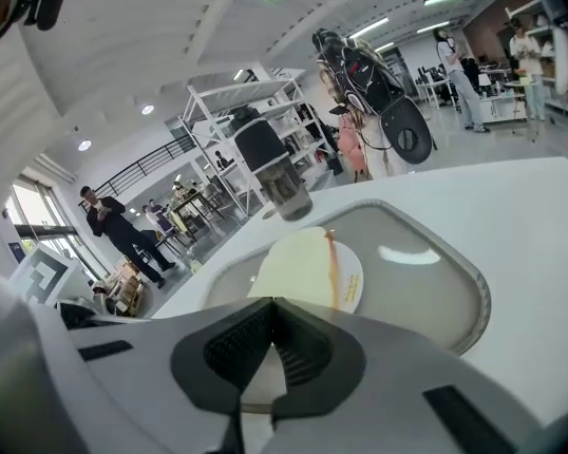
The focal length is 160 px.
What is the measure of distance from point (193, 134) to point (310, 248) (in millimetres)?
2278

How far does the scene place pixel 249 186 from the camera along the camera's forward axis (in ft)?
5.77

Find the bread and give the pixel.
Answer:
[298, 263]

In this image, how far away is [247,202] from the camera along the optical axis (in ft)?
6.55

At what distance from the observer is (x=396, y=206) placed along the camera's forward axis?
22.3 cm

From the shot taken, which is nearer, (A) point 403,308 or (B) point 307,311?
(B) point 307,311

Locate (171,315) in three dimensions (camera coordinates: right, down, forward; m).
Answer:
(-0.256, 0.208, 0.295)

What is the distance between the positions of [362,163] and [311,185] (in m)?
0.74

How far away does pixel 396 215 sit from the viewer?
204 millimetres

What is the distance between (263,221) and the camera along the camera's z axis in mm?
460

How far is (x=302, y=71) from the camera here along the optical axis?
3.41 m

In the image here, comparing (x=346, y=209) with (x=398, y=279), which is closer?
(x=398, y=279)

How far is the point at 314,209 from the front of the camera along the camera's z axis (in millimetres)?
357

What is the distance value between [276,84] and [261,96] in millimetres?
338

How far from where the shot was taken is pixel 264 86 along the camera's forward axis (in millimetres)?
1894

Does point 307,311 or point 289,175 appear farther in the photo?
point 289,175

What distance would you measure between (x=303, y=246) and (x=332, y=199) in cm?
20.1

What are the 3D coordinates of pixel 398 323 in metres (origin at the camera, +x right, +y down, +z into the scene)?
(0.098, 0.083, 0.109)

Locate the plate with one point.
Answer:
(352, 281)
